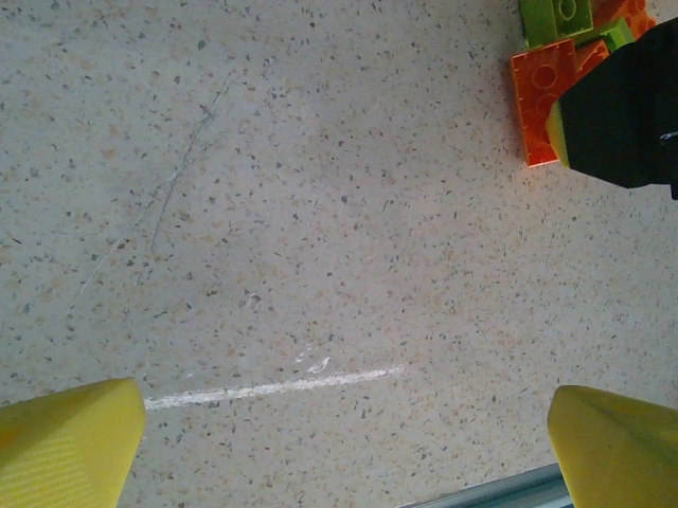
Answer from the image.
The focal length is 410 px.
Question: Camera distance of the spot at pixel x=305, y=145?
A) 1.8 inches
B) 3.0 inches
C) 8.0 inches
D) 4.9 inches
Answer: C)

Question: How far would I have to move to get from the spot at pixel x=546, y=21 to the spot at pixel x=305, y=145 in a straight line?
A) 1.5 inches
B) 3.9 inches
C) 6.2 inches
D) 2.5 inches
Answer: C)

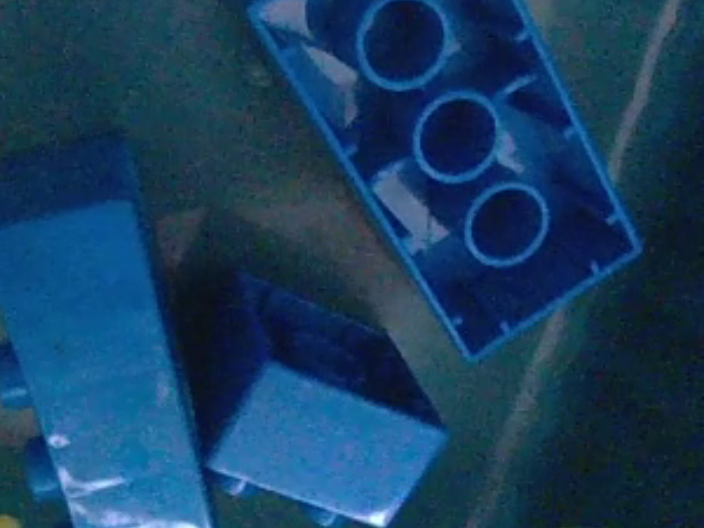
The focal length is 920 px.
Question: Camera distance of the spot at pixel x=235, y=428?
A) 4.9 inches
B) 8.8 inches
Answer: A)

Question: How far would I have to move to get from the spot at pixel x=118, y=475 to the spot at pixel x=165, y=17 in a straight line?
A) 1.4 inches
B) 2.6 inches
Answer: B)

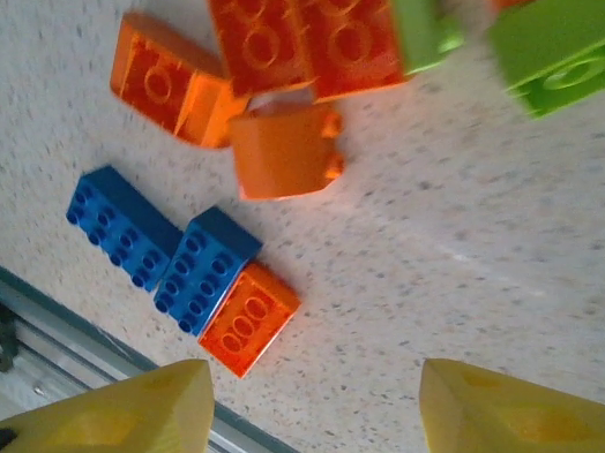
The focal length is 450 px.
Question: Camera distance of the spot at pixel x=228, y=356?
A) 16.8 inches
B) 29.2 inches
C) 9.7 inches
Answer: C)

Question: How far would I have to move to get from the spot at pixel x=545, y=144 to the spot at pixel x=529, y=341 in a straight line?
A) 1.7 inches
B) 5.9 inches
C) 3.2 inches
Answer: C)

